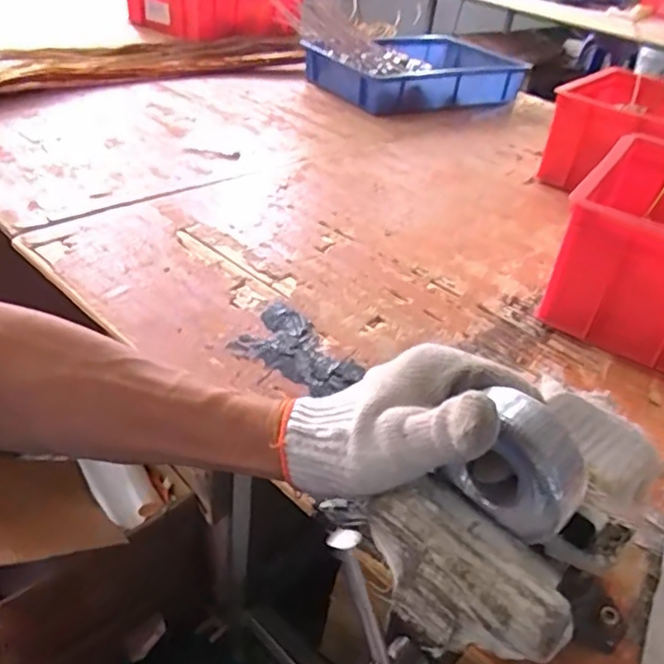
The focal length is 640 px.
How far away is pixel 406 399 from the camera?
0.326 m

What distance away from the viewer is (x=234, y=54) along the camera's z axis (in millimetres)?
1496

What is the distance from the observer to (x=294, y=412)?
1.170 ft

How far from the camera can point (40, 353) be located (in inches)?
14.52

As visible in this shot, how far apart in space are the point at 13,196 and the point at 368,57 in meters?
0.794

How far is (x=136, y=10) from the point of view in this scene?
1.649 m

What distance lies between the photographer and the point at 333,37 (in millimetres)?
1309

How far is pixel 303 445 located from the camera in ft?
1.128

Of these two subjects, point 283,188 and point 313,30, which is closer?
point 283,188

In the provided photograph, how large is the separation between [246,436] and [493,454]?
0.136 metres

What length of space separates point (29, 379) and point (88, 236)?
41.0cm

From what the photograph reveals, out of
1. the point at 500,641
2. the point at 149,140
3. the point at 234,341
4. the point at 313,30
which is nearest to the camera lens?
the point at 500,641

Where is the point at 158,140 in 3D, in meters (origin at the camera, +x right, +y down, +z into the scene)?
(-0.275, -0.302, 1.013)

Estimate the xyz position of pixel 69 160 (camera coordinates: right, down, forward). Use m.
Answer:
(-0.371, -0.244, 0.905)

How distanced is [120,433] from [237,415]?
69 millimetres

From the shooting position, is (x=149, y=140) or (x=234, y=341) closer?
(x=234, y=341)

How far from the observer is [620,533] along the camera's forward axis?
1.061 feet

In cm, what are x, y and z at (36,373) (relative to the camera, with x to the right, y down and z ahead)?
(-16.8, 2.4, 36.4)

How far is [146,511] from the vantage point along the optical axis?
0.993 meters

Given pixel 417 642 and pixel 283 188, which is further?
pixel 283 188

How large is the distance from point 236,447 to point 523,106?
1.300 meters

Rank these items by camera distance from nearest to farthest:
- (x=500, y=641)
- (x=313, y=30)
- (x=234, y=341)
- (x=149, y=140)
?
1. (x=500, y=641)
2. (x=234, y=341)
3. (x=149, y=140)
4. (x=313, y=30)

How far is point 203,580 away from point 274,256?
25.39 inches
